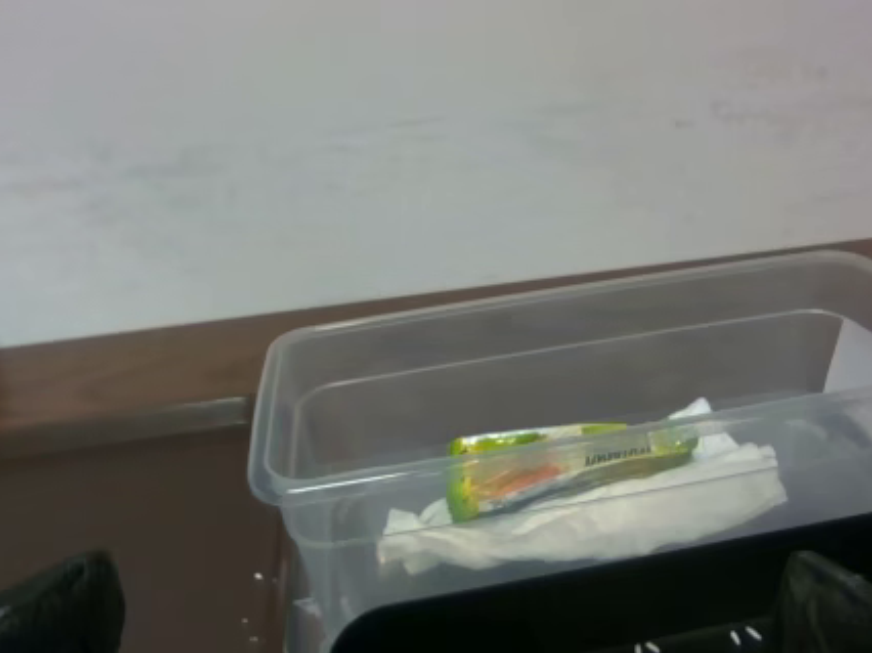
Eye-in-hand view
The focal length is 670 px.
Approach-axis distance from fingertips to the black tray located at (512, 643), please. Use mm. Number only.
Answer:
127
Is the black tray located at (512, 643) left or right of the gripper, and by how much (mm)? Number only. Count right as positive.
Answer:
29
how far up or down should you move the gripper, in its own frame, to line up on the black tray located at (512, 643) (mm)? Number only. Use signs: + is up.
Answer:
-144
